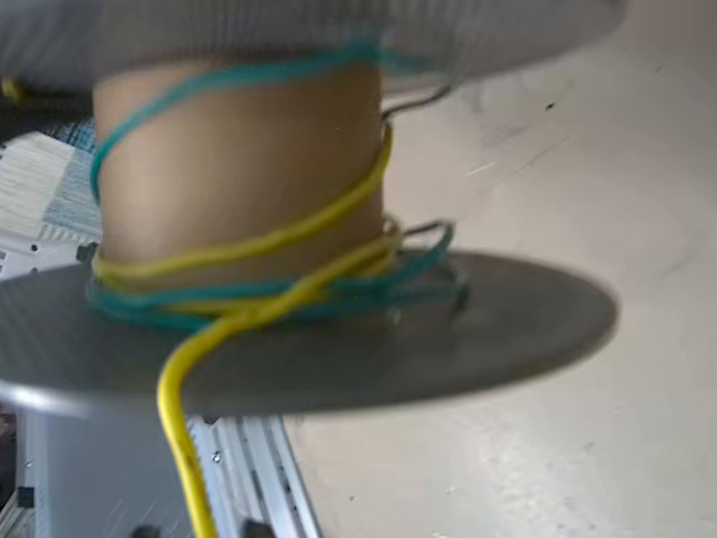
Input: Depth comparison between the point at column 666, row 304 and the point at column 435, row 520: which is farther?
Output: The point at column 435, row 520
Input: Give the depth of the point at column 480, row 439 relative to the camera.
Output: Around 34.2 cm
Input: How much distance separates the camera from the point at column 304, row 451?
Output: Around 42.5 cm
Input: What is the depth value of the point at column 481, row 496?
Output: Around 33.5 cm
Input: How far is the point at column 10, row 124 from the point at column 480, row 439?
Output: Around 28.4 cm
